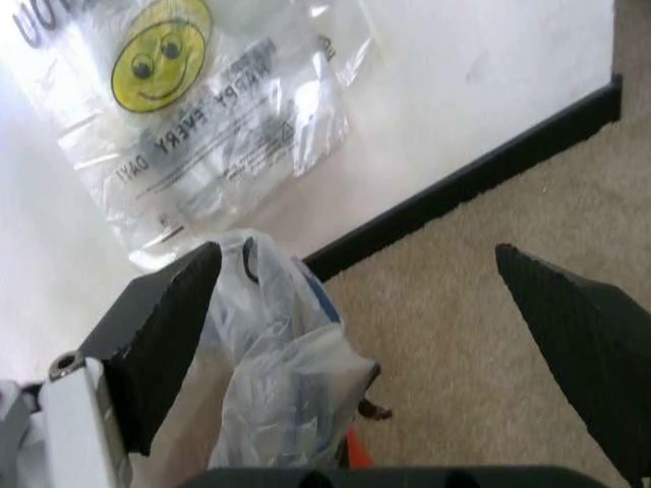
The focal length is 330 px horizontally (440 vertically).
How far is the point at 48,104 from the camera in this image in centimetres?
37.9

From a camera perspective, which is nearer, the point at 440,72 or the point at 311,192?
the point at 440,72

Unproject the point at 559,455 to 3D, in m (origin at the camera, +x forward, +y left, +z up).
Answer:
(0.321, -0.233, -0.153)

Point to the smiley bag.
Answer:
(194,112)

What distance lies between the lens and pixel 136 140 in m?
0.384

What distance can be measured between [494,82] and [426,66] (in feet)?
0.337

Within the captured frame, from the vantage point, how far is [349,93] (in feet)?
1.456

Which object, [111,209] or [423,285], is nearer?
[111,209]

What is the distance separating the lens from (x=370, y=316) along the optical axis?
0.518 meters

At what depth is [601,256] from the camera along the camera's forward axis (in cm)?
39.8

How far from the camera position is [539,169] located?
1.665 feet

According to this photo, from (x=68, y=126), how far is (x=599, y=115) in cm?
71.8

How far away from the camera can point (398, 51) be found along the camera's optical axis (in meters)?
0.426

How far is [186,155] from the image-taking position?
39.9 centimetres

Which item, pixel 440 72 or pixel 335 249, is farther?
pixel 335 249

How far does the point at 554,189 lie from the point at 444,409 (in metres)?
0.297

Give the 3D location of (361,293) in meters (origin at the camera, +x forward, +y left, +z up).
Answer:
(0.551, -0.065, -0.057)

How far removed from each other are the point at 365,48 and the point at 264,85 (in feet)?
0.434
